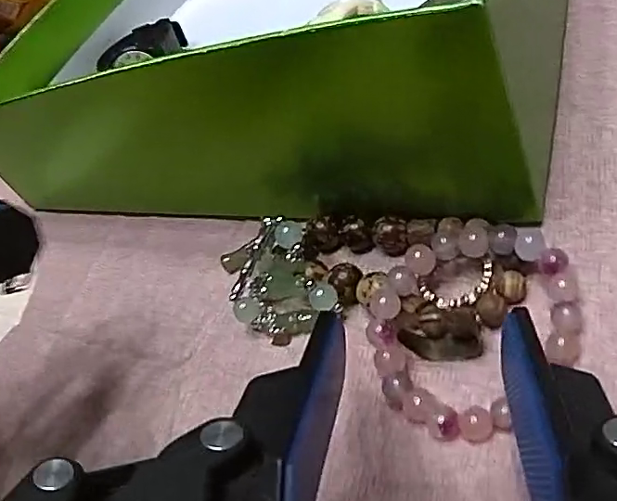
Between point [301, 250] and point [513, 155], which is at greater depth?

point [301, 250]

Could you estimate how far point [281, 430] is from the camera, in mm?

89

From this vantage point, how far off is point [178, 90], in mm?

157

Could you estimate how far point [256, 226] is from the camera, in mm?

205

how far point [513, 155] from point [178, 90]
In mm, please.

94

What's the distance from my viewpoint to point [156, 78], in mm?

156

